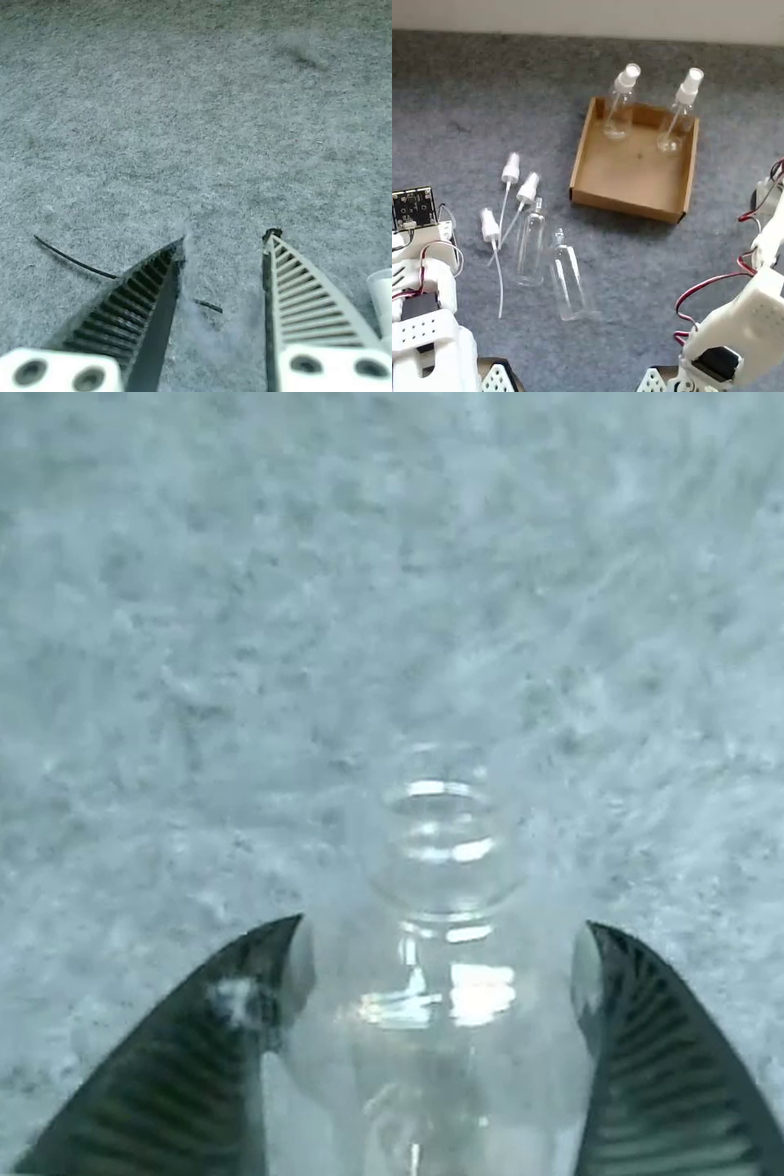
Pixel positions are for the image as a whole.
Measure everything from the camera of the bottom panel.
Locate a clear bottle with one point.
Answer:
(442,831)

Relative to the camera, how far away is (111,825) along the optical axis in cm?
14.0

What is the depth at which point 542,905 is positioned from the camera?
139 mm

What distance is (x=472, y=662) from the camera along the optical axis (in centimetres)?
13.4

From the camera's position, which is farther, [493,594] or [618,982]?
[493,594]

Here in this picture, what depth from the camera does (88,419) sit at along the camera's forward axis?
127 mm

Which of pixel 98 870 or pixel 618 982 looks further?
pixel 98 870

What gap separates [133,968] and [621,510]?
10.9 cm

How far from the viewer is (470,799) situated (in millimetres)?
138

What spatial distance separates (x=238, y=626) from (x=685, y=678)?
72 mm

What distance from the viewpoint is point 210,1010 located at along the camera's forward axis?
0.332ft

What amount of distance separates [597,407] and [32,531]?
0.283ft

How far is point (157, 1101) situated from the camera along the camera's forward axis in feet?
0.29

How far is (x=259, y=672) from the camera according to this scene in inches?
5.29

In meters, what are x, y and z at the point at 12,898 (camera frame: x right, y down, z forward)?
(-0.062, 0.019, 0.143)

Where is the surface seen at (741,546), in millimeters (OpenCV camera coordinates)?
(55, -37, 129)

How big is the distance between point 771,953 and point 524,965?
4.4cm

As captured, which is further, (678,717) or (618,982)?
(678,717)
